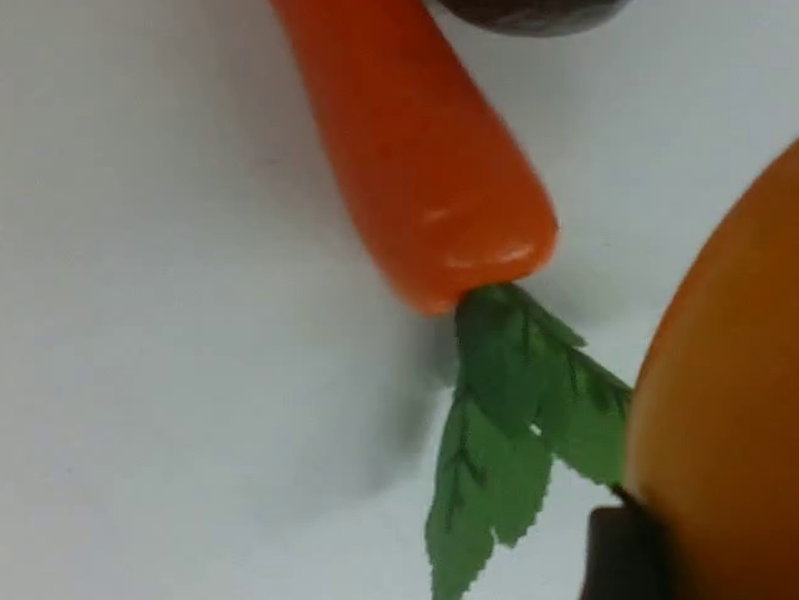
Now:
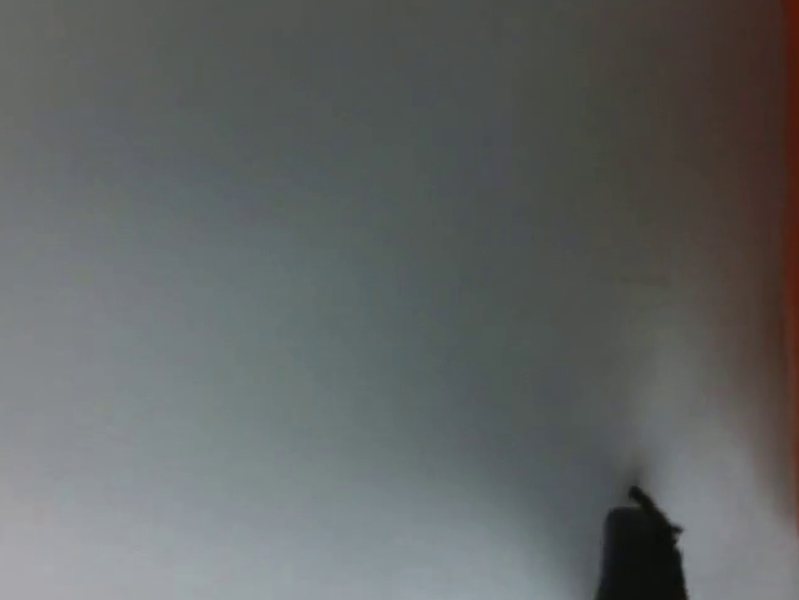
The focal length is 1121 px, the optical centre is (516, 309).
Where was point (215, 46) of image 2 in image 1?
[68, 113]
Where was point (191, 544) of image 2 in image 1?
[112, 362]
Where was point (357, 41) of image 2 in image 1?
[135, 96]
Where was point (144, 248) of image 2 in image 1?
[54, 216]
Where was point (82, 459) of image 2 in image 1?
[46, 332]
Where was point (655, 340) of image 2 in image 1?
[311, 201]
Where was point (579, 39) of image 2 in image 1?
[236, 74]
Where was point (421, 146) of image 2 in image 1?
[177, 137]
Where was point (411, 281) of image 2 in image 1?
[189, 201]
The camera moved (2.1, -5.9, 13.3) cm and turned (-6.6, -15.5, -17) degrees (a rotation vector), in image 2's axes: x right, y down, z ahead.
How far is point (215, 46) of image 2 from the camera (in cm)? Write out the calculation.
In image 1: (68, 113)
Lens distortion: small
Corrected for the turn = (68, 113) rotated by (6.6, 15.5, 17) degrees = (472, -83)
Parallax in x = 472 - 215 = 257 px
Pixels from centre = 472 - 516 = -44 px
Depth = (focal length * move right - pixels from centre * move ahead) / parallax = (1121 * 2.1 - (-44) * 13.3) / 257 = (2354.1 - (-585.2)) / 257 = 2939.3 / 257 = 11.4 cm
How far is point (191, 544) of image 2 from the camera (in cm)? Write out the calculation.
In image 1: (112, 362)
Lens distortion: small
Corrected for the turn = (112, 362) rotated by (6.6, 15.5, 17) degrees = (447, 163)
Parallax in y = 163 - 544 = -381 px
Pixels from centre = 163 - 309 = -146 px
Depth = (focal length * move down - pixels from centre * move ahead) / parallax = (1121 * (-5.9) - (-146) * 13.3) / (-381) = (-6613.9 - (-1941.8)) / (-381) = -4672.1 / (-381) = 12.3 cm
